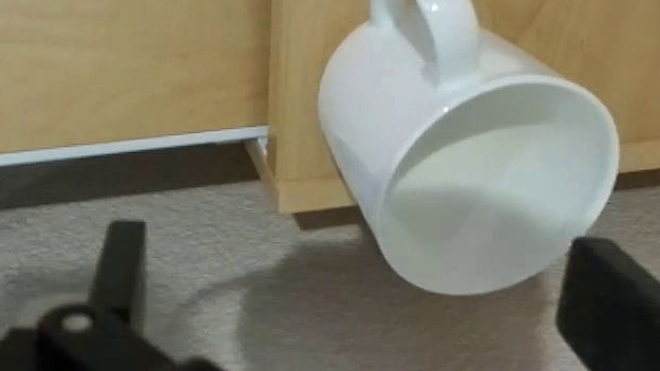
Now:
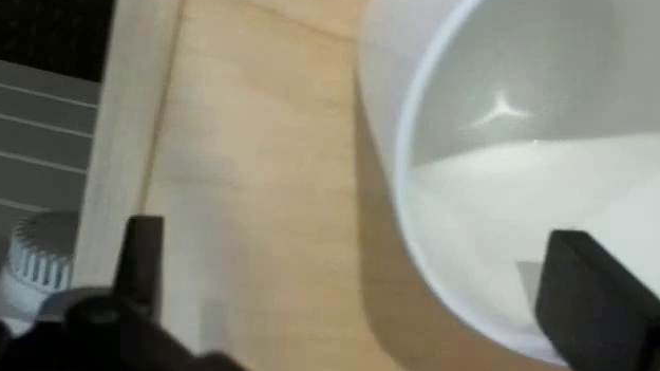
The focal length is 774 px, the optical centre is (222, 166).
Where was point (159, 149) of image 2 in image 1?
out of view
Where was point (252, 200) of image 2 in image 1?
out of view
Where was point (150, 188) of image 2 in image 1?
out of view
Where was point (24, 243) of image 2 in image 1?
out of view
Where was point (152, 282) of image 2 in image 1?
on the gripper
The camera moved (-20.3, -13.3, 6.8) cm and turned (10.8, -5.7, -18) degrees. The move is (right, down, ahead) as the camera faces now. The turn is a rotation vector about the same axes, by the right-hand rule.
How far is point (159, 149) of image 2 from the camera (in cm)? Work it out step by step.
Same point in image 1: out of view, so can't triangulate
Depth by eye ≈ 25.0 cm
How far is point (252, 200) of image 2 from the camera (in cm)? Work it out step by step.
Same point in image 1: out of view, so can't triangulate
Depth by eye ≈ 25.6 cm
